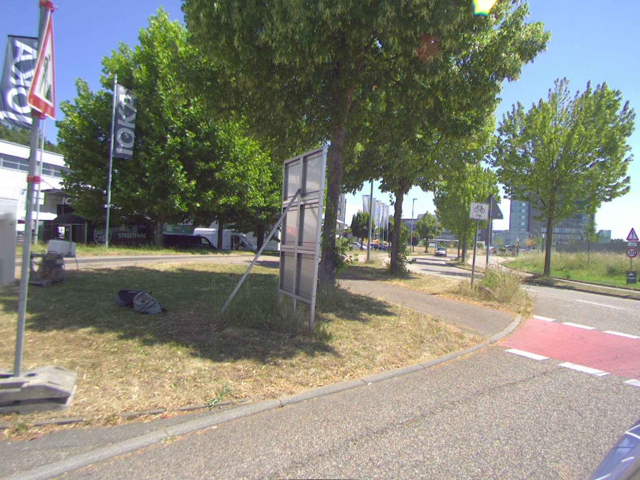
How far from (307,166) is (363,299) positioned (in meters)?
3.41

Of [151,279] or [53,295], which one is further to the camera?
[151,279]

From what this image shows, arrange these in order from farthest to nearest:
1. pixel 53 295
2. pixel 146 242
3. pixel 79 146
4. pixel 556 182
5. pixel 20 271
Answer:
1. pixel 556 182
2. pixel 146 242
3. pixel 79 146
4. pixel 20 271
5. pixel 53 295

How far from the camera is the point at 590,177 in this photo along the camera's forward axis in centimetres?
1821

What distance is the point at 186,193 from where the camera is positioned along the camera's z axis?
16.7 metres

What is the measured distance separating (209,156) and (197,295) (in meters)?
12.0

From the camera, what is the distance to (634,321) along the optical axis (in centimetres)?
795

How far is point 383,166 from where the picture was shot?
14343 mm

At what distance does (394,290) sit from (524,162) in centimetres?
1253

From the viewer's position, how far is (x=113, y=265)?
10344 millimetres

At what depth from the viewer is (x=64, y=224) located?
1806cm

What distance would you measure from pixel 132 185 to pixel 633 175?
21.3 metres

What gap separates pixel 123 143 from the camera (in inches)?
649

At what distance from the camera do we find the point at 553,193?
19615mm

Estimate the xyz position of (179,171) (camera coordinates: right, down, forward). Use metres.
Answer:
(-5.63, -2.67, 15.89)

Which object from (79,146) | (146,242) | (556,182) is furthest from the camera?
(556,182)

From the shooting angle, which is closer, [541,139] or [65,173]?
[65,173]

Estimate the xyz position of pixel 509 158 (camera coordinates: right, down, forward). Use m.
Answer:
(9.28, -3.86, 19.41)

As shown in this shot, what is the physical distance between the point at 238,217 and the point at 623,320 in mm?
17757

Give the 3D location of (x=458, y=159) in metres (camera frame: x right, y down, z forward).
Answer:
(4.85, -2.72, 13.91)

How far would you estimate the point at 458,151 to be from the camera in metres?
15.6

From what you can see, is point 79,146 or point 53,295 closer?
point 53,295

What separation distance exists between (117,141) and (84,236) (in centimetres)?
492
